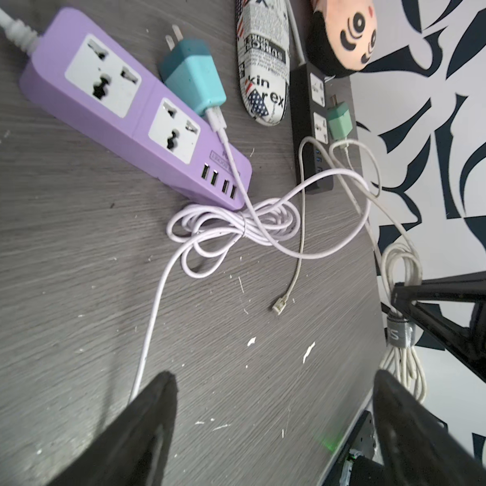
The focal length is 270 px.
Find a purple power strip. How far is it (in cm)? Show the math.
Location: (133, 109)
Edge pixels: (118, 155), (165, 87)
Span in the image = sqrt((165 - 118)^2 + (155 - 87)^2) = 83 px
True span ≈ 5.5 cm
Depth = focal length * true span / span in the image = 270 * 5.5 / 83 = 17.9 cm
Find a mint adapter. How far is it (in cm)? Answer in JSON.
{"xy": [339, 117], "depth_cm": 42.3}
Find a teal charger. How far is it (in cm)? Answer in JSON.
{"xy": [194, 82], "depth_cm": 20.1}
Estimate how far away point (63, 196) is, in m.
0.167
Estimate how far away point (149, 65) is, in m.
0.216
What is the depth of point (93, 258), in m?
0.176
